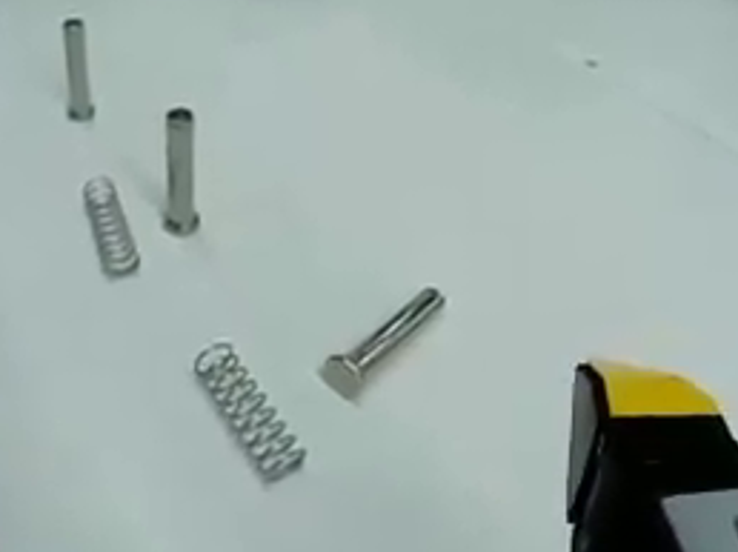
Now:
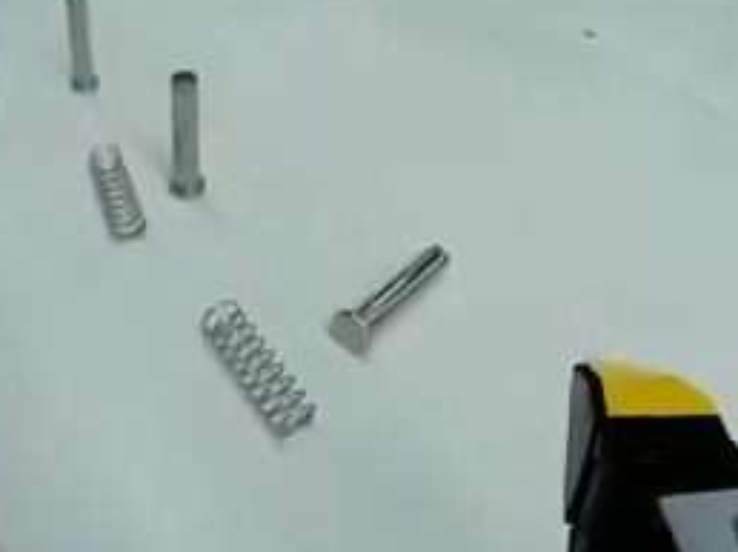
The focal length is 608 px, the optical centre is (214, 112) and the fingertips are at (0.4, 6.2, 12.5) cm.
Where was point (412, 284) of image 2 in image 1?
[407, 327]
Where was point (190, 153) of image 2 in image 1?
[184, 190]
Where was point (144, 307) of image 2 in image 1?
[136, 346]
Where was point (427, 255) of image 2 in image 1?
[423, 298]
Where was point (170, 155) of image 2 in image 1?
[164, 191]
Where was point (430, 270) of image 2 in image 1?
[425, 312]
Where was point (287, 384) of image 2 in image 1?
[278, 429]
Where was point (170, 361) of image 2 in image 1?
[161, 403]
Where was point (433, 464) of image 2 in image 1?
[424, 508]
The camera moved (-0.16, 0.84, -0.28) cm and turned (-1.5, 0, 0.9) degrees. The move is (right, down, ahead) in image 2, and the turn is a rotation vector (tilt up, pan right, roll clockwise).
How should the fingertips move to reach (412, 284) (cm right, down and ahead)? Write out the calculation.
Match in image 1: (407, 327)
Lens distortion: too large to triangulate
Depth ≈ 22.0 cm
Right of the camera ≈ 7.7 cm
Down from the camera ≈ 6.7 cm
Offset = (right, down, depth) − fingertips = (7.7, 6.7, 22.0) − (0.4, 6.2, 12.5) = (7.3, 0.5, 9.5) cm
Would closing now pinch that exact spot? no
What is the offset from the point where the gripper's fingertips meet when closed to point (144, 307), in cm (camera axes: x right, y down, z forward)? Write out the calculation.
Match in image 1: (136, 346)
Lens distortion: too large to triangulate
Depth ≈ 21.8 cm
Right of the camera ≈ -2.6 cm
Down from the camera ≈ 7.3 cm
Offset = (right, down, depth) − fingertips = (-2.6, 7.3, 21.8) − (0.4, 6.2, 12.5) = (-3.0, 1.1, 9.3) cm
Would closing now pinch that exact spot? no
